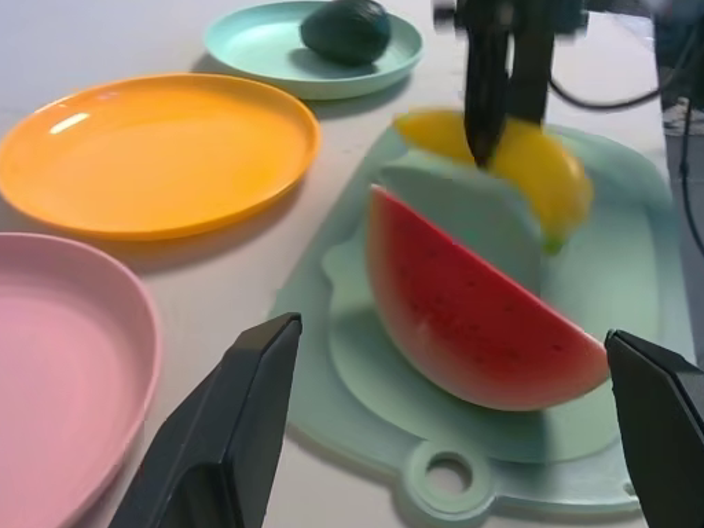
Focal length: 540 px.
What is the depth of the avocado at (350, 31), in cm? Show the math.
Real size: about 8.5 cm
Endpoints: (300, 31), (391, 31)
Apparent size = 391 - 300 = 91 px
Depth = focal length * real size / apparent size = 540 * 8.5 / 91 = 50.4 cm
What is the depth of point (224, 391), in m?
0.092
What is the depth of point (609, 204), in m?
0.379
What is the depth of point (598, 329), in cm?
29.4
